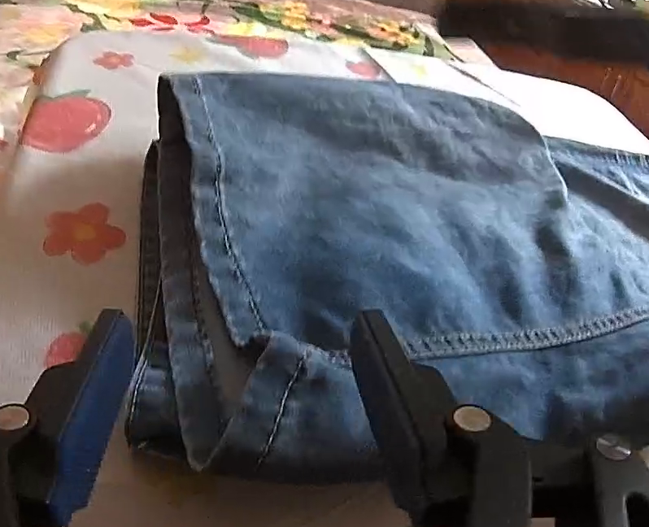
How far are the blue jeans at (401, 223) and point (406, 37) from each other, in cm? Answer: 131.1
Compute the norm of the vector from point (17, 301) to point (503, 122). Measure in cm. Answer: 30.7
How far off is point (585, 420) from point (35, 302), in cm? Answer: 25.0
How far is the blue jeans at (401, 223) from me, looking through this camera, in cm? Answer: 23.2
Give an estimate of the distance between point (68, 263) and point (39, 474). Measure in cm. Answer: 17.6
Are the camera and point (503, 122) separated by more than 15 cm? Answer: Yep.
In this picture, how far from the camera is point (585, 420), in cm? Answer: 19.5
